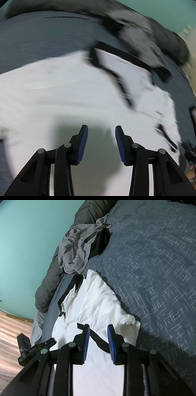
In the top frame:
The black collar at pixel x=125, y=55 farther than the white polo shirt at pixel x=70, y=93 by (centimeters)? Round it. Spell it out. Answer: thirteen centimetres
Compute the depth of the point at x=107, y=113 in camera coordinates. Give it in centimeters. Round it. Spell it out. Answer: nineteen centimetres
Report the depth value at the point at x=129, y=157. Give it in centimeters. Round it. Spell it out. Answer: six centimetres
